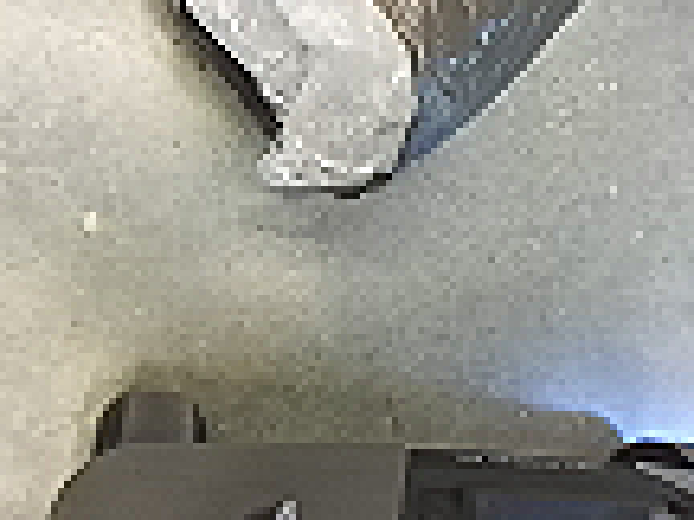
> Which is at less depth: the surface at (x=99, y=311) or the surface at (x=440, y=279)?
surface at (x=99, y=311)
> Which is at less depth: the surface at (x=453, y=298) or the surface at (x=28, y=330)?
surface at (x=28, y=330)
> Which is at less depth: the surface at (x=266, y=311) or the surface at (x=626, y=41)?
surface at (x=266, y=311)
